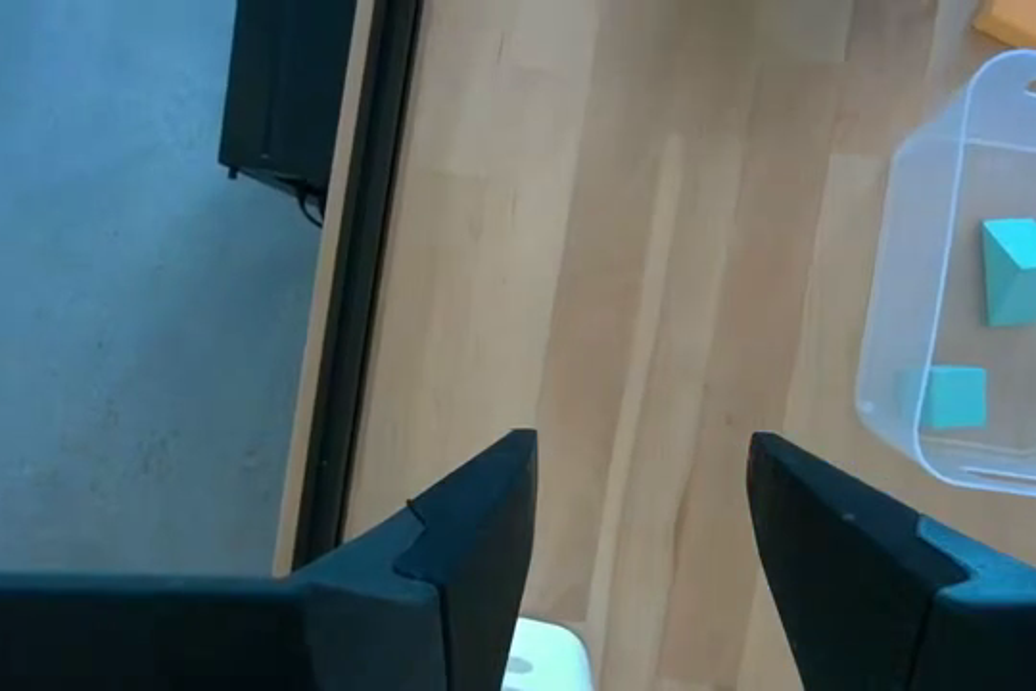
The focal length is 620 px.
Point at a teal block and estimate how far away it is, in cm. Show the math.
Position in the image: (1029, 265)
Edges: (1027, 219), (1027, 323)
Span in pixels = 323 − 219 = 104 px
Physical span ≈ 5.8 cm
Distance from the camera = focal length × physical span ÷ span in pixels = 620 × 5.8 ÷ 104 = 34.6 cm
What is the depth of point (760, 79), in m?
0.35
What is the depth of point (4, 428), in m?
1.19
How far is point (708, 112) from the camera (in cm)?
35.4
